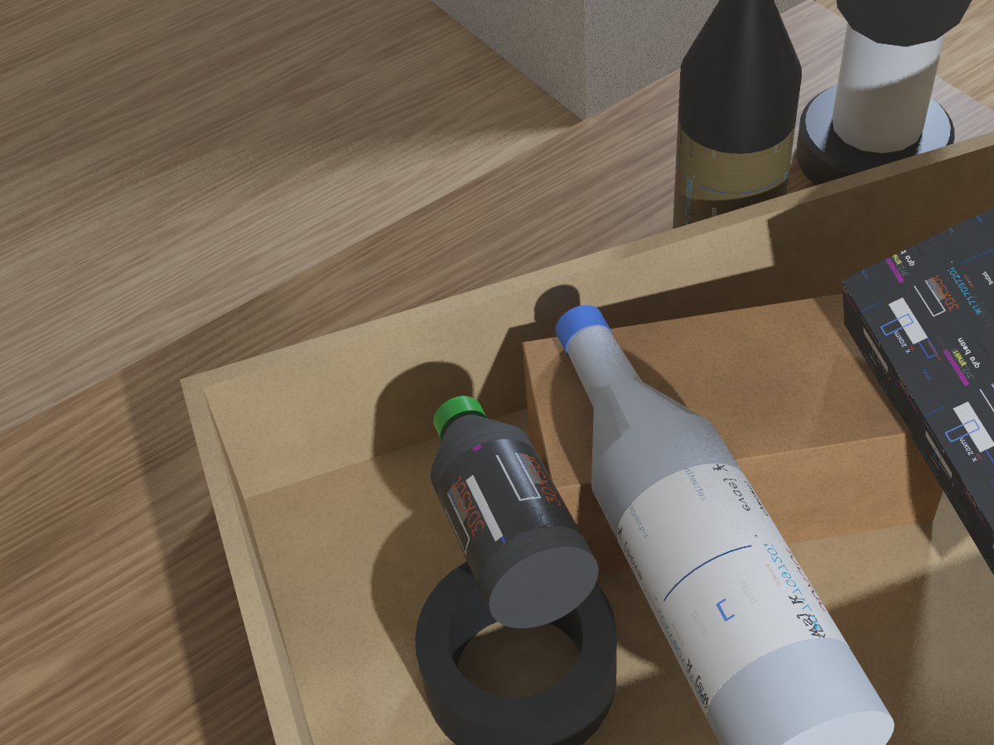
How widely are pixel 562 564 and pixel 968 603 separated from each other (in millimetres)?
273

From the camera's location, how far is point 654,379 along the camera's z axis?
79.6 cm

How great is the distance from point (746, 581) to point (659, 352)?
208mm

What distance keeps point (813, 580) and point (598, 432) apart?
18.5cm

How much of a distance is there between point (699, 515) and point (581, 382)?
14.2cm

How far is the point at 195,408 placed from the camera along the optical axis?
30.80 inches

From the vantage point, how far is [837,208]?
0.87 meters

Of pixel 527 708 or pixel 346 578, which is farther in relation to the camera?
pixel 346 578

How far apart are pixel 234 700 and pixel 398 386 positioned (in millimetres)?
216

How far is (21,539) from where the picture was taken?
2.877 feet

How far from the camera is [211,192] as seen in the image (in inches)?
89.57

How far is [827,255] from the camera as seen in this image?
0.91 meters

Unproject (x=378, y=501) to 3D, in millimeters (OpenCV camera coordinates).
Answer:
(-78, 84, 874)

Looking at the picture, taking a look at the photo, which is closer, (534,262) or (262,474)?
(262,474)

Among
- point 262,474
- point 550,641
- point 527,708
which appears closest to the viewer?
point 527,708

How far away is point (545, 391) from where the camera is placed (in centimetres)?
79.6

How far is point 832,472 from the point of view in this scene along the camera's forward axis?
77.7 cm

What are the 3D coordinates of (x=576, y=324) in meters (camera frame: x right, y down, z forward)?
(0.047, -0.029, 0.790)

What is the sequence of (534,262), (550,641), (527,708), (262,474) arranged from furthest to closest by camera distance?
(534,262) → (262,474) → (550,641) → (527,708)

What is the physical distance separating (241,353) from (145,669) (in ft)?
0.83

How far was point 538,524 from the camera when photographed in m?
0.69

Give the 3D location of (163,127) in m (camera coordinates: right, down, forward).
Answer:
(-0.598, -0.440, 2.396)

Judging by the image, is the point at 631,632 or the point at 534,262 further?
the point at 534,262
